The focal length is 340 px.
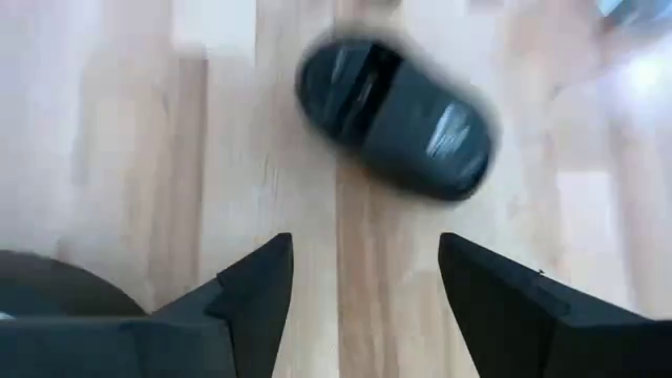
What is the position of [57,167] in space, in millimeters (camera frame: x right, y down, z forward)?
(-140, -13, 167)

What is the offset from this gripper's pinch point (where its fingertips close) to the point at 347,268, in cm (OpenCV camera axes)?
(-0.6, 2.2, 7.6)

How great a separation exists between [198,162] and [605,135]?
271 mm

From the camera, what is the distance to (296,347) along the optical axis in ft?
0.566

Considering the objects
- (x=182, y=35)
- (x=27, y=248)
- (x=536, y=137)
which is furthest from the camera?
(x=536, y=137)

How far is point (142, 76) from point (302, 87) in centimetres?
9.1

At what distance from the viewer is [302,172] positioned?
0.191m

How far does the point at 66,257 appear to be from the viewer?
16.0 centimetres

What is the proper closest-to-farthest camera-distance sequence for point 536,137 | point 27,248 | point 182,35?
point 27,248, point 182,35, point 536,137

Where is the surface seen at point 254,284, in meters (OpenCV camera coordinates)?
(-0.017, 0.019, 0.071)

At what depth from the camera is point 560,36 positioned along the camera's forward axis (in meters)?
0.248

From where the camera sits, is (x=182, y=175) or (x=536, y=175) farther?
(x=536, y=175)

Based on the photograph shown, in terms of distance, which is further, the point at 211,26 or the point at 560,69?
the point at 560,69

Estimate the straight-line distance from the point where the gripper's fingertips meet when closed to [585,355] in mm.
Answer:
64

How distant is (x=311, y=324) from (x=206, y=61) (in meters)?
0.157

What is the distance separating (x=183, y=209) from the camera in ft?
0.574

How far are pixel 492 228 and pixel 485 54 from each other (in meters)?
0.120

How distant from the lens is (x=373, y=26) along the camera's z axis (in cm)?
21.9

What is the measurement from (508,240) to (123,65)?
0.244 m

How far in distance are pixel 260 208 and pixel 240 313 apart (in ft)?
0.405

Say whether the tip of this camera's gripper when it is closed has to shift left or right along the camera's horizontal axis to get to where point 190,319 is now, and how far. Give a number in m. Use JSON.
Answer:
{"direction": "left", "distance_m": 0.035}

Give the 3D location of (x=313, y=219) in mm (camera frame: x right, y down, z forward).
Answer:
(-14, 15, 187)

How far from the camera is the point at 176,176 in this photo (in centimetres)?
17.7

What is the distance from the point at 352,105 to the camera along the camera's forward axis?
0.165 m

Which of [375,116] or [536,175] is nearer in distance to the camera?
[375,116]

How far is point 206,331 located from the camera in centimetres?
5.0

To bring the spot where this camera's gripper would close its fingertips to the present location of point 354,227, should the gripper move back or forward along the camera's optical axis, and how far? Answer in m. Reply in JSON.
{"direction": "forward", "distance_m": 0.081}
